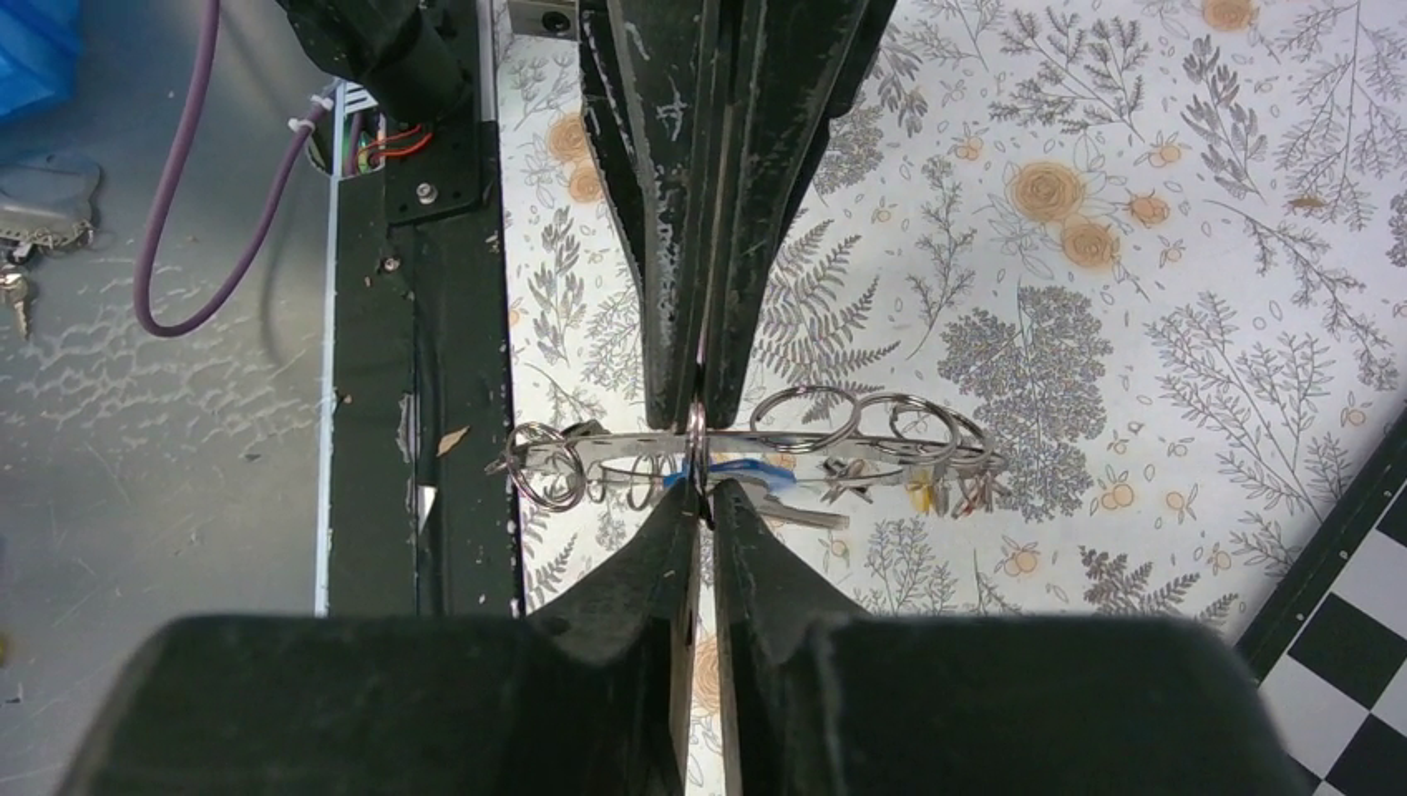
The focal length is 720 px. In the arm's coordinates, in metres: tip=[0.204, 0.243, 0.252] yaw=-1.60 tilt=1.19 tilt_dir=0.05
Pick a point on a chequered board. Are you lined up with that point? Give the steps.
Chequered board: pixel (1326, 637)
Spot straight below the gripper: (799, 581)
Offset right in the picture ≈ 0.232 m
Offset up in the picture ≈ -0.029 m
Picture right, in the arm's axes = (cos(yaw), sin(yaw)) = (cos(-1.60), sin(-1.60)) = (-0.029, -1.000)
Picture up, in the arm's axes = (-sin(yaw), cos(yaw)) = (1.000, -0.029)
Move = offset right · picture right + offset up · picture up = 0.232 · (-0.029, -1.000) + (-0.029) · (1.000, -0.029) = (-0.036, -0.231) m
New position = tip + move = (0.204, 0.243) + (-0.036, -0.231) = (0.168, 0.012) m
Length of the move = √((-0.036)² + (-0.231)²) = 0.234 m
Lined up (within 0.02 m)? 0.234 ≥ 0.02, so no
